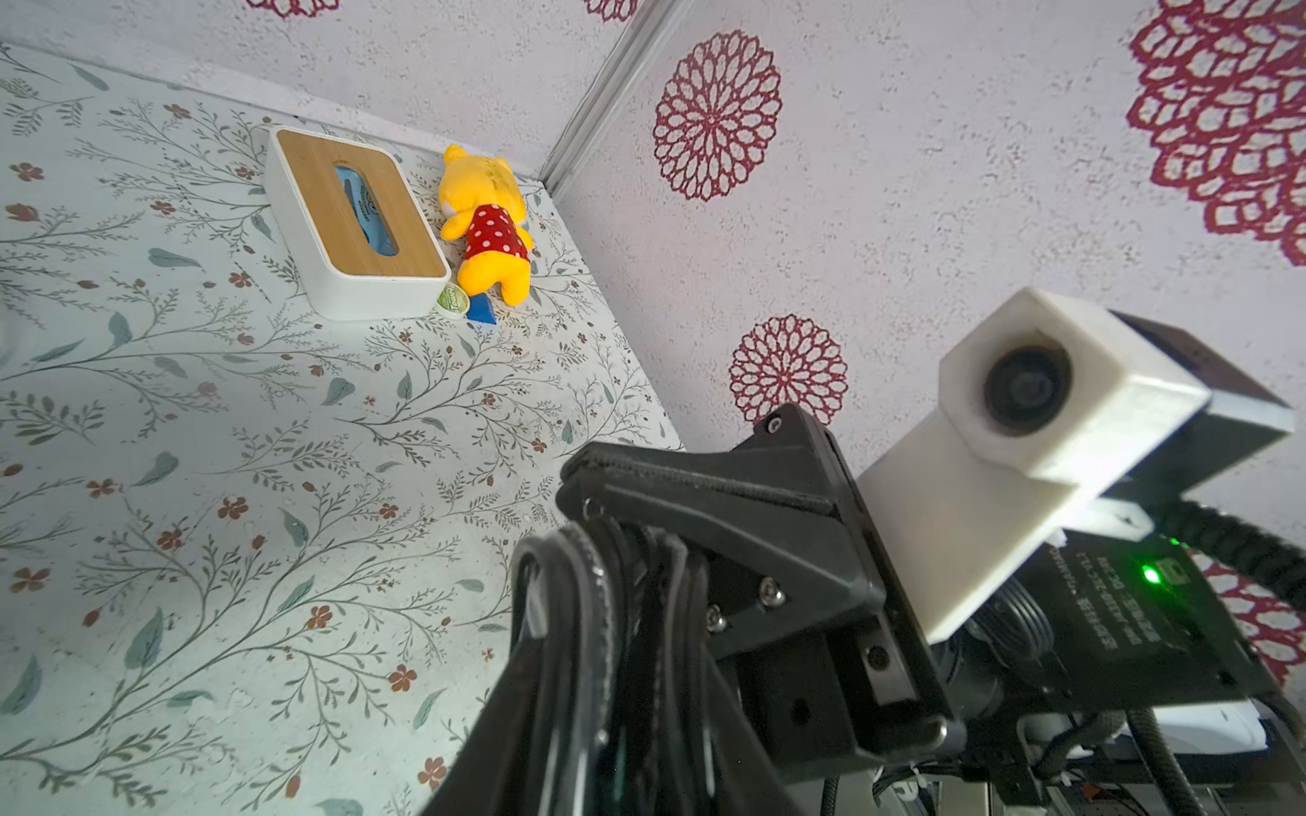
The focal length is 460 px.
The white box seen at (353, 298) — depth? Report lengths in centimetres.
43.0
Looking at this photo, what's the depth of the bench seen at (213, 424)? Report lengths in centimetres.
33.8
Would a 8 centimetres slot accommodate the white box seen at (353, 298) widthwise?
No
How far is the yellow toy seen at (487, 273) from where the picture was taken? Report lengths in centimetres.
55.8
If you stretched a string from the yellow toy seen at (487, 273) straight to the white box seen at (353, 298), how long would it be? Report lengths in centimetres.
16.5
